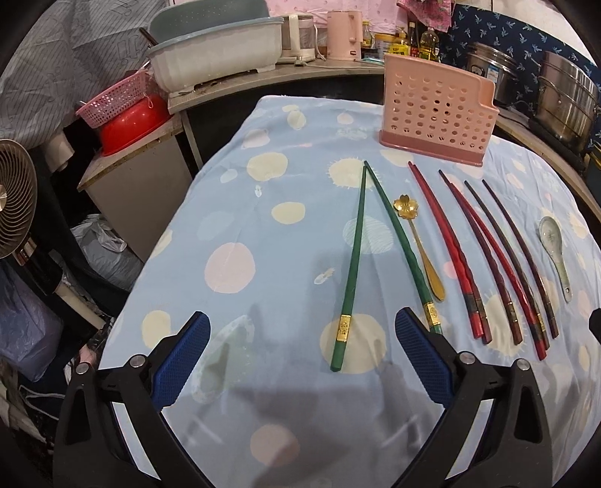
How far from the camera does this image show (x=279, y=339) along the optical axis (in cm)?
15.0

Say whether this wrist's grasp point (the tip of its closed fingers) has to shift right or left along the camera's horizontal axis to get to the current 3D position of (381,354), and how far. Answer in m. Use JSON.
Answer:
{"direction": "right", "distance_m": 0.055}

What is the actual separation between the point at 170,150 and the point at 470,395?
69.8 centimetres

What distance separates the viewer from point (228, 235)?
21.3cm

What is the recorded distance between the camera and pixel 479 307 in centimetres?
14.5

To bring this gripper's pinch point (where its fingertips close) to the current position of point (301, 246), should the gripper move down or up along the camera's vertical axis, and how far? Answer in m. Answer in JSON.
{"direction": "up", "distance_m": 0.033}

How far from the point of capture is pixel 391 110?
275 millimetres

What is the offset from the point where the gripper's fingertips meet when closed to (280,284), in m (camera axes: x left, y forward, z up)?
(0.016, 0.049, 0.003)

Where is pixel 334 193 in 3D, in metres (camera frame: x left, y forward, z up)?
(-0.036, 0.244, 0.054)

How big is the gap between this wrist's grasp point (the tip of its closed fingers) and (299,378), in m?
0.053

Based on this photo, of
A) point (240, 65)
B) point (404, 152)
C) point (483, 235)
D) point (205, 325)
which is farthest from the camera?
point (240, 65)

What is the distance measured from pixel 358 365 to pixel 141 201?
0.705 metres

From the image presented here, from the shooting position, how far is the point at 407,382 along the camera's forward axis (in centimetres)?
12.3

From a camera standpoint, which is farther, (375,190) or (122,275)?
(122,275)

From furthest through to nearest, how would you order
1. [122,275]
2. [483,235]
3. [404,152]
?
1. [122,275]
2. [404,152]
3. [483,235]

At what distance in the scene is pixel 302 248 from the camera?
20.1cm

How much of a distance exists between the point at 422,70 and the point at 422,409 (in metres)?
0.358

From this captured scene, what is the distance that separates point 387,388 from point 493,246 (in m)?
0.185

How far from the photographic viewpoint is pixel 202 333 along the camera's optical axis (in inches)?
3.99

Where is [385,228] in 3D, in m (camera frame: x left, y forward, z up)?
(-0.081, 0.212, 0.015)

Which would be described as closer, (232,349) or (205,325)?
(205,325)

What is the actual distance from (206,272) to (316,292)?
9.5 cm

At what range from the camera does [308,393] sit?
124 millimetres

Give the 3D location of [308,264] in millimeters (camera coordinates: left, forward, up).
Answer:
(-6, 191, -17)

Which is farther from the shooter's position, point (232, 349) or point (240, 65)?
point (240, 65)

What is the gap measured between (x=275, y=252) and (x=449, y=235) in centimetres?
16.9

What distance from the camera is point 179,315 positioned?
16.2 centimetres
